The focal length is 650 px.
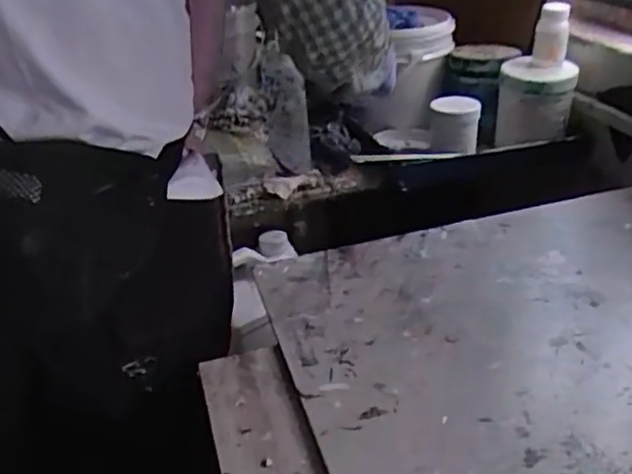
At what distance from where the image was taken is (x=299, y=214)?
41.85 inches

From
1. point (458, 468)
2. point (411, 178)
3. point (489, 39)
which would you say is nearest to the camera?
point (458, 468)

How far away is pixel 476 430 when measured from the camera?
53.9 cm

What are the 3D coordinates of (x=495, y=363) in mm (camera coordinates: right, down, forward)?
(169, 119, 610)

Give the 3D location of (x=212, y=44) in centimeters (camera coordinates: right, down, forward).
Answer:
(-9.5, -17.6, 59.2)

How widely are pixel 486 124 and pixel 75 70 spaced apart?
29.06 inches

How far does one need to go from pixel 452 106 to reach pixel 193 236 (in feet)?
1.806

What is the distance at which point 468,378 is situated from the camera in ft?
1.943

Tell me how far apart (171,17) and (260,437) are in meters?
0.371

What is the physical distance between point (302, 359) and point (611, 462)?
0.919 feet

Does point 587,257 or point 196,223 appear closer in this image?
point 196,223

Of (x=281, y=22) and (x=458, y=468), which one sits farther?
(x=281, y=22)

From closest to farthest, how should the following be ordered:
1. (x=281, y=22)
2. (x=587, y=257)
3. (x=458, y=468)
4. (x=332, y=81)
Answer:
(x=458, y=468), (x=281, y=22), (x=332, y=81), (x=587, y=257)

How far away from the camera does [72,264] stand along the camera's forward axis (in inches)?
20.64

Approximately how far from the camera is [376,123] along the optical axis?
1.181 meters

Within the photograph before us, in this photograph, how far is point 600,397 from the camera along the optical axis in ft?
1.841

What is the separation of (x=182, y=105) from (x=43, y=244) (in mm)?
186

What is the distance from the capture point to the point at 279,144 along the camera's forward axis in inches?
42.05

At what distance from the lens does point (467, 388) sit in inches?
22.90

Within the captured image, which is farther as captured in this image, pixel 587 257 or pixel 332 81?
pixel 587 257

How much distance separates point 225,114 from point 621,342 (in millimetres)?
881

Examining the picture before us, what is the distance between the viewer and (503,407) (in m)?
0.555

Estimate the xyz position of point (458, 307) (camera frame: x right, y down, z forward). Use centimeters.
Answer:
(15.1, 7.5, 68.6)
